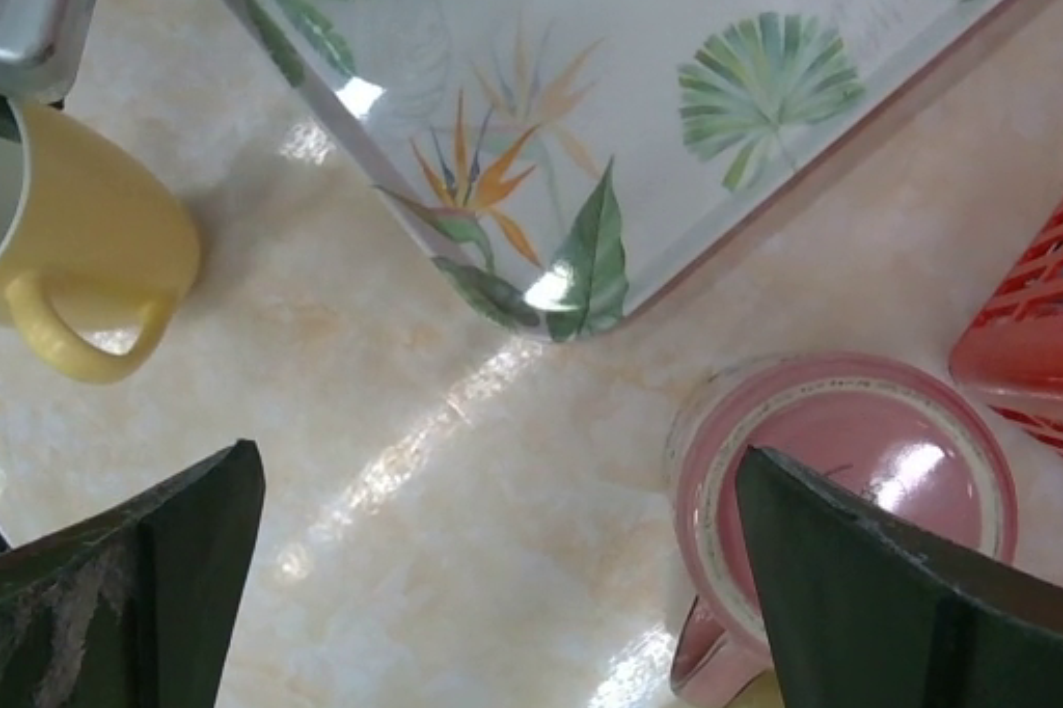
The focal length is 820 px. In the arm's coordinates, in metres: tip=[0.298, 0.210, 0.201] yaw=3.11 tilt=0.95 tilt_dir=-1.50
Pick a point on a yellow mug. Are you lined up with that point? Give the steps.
Yellow mug: pixel (79, 243)
Where the gripper would land, going straight down: (565, 437)
Gap right in the image ≈ -0.155 m
Gap up in the image ≈ 0.064 m
Image right, in the arm's axes = (cos(yaw), sin(yaw)) = (cos(3.11), sin(3.11)) = (-1.000, 0.032)
Image up, in the arm's axes = (-sin(yaw), cos(yaw)) = (-0.032, -1.000)
Move = gap right · image right + gap up · image up = -0.155 · (-1.000, 0.032) + 0.064 · (-0.032, -1.000) = (0.153, -0.069) m
Target = tip + move = (0.298, 0.210) + (0.153, -0.069) = (0.451, 0.141) m
Distance to move = √(0.153² + (-0.069)²) = 0.168 m
Lined up (within 0.02 m)? 0.168 ≥ 0.02, so no
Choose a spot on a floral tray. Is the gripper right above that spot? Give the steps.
Floral tray: pixel (578, 52)
Where the gripper would land, going straight down: (565, 437)
Gap right in the image ≈ 0.005 m
Gap up in the image ≈ 0.156 m
Image right, in the arm's axes = (cos(yaw), sin(yaw)) = (cos(3.11), sin(3.11)) = (-1.000, 0.032)
Image up, in the arm's axes = (-sin(yaw), cos(yaw)) = (-0.032, -1.000)
Move = gap right · image right + gap up · image up = 0.005 · (-1.000, 0.032) + 0.156 · (-0.032, -1.000) = (-0.010, -0.156) m
Target = tip + move = (0.298, 0.210) + (-0.010, -0.156) = (0.288, 0.054) m
Distance to move = √((-0.010)² + (-0.156)²) = 0.156 m
Lined up (within 0.02 m)? 0.156 ≥ 0.02, so no
